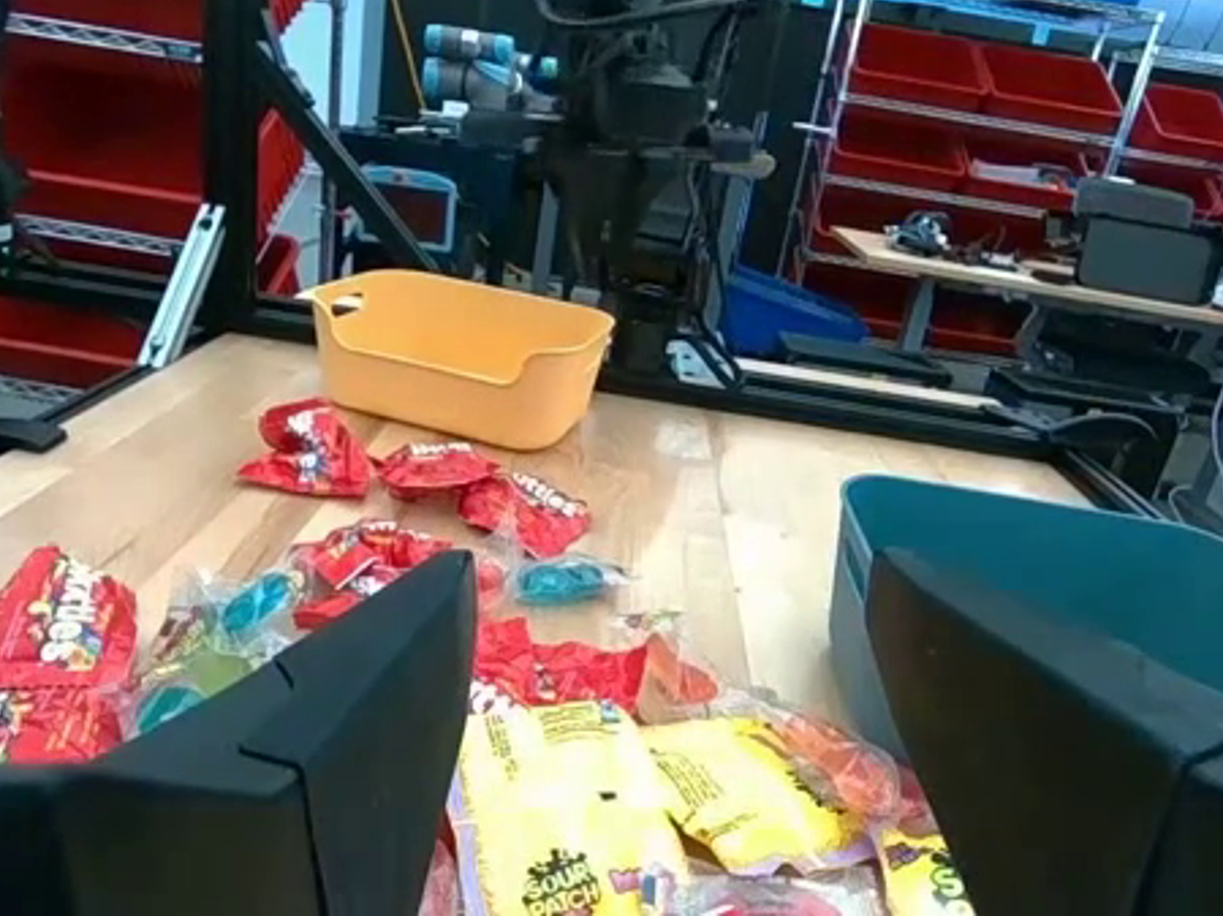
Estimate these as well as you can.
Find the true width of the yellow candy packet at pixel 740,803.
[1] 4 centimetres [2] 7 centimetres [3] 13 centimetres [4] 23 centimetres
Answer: [2] 7 centimetres
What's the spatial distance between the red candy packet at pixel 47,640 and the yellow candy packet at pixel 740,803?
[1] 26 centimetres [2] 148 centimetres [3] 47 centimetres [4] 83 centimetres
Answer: [1] 26 centimetres
